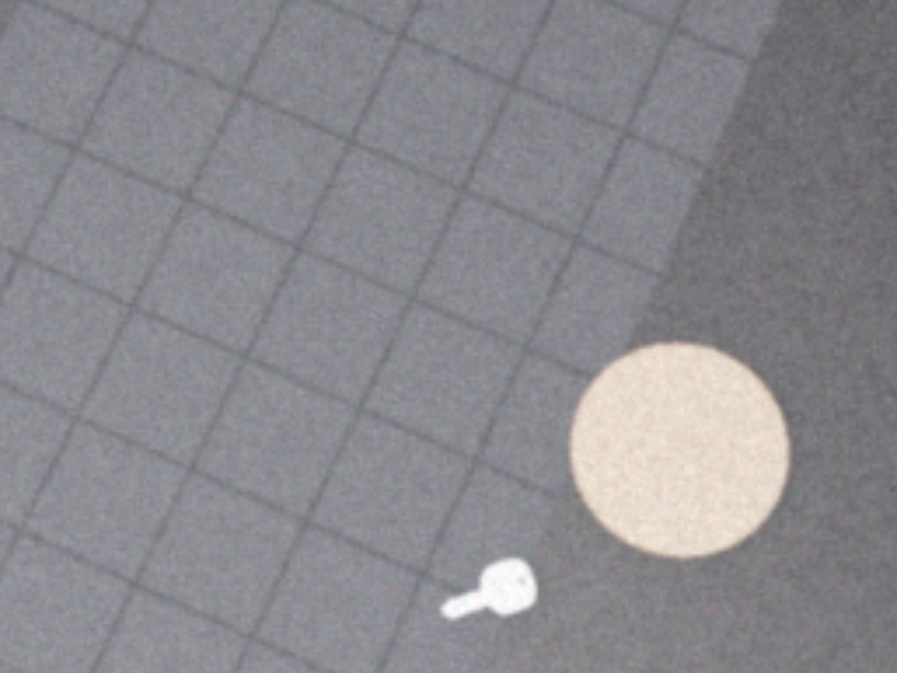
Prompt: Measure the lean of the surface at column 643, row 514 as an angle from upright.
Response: ~90 deg

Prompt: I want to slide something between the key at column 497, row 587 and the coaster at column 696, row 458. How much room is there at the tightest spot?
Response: ~39mm

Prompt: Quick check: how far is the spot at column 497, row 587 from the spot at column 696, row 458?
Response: ~107mm

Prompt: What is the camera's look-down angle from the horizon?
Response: ~75 deg

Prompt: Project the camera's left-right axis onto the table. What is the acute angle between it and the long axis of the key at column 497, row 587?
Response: ~20 deg

